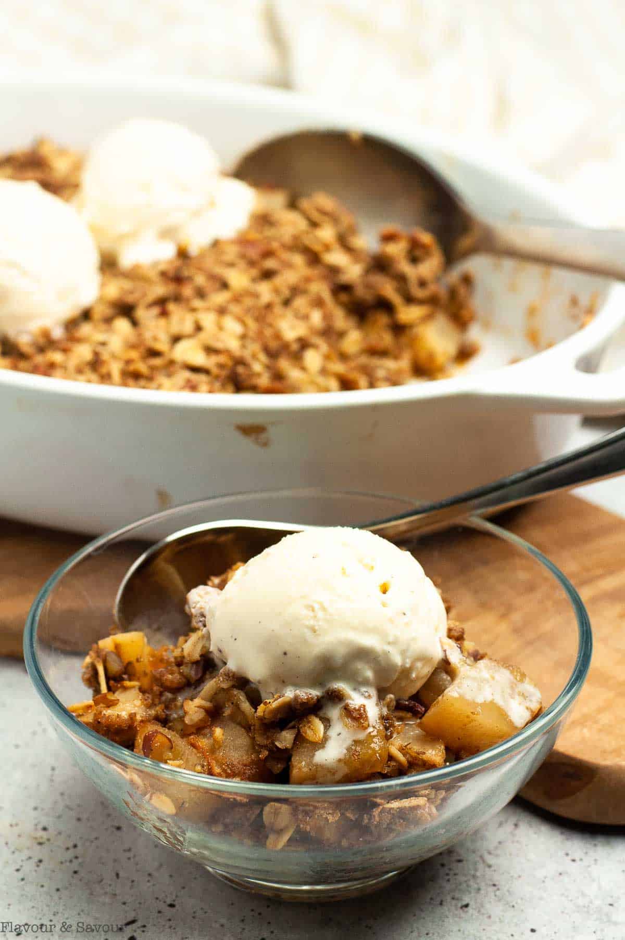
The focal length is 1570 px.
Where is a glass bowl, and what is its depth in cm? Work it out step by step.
Location: (321, 814)
Edges: (58, 730), (580, 682)
Size in the image = √((580 - 58)² + (730 - 682)²) = 524 px
Physical size ≈ 11.7 cm
Depth = focal length · physical size / size in the image = 1570 · 11.7 / 524 = 35.1 cm
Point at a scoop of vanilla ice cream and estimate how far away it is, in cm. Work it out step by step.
Location: (329, 617)
Edges: (205, 615), (446, 618)
Size in the image = √((446 - 205)² + (618 - 615)²) = 241 px
Physical size ≈ 5.5 cm
Depth = focal length · physical size / size in the image = 1570 · 5.5 / 241 = 35.8 cm
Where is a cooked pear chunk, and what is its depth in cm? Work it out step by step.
Location: (482, 707)
Edges: (427, 733), (533, 683)
Size in the image = √((533 - 427)² + (733 - 683)²) = 117 px
Physical size ≈ 2.6 cm
Depth = focal length · physical size / size in the image = 1570 · 2.6 / 117 = 34.9 cm
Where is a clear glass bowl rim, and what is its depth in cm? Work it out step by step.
Location: (311, 788)
Edges: (28, 671), (579, 685)
Size in the image = √((579 - 28)² + (685 - 671)²) = 551 px
Physical size ≈ 11.7 cm
Depth = focal length · physical size / size in the image = 1570 · 11.7 / 551 = 33.3 cm
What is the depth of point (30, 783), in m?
0.41
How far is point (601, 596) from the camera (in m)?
0.45
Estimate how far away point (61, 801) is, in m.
0.40
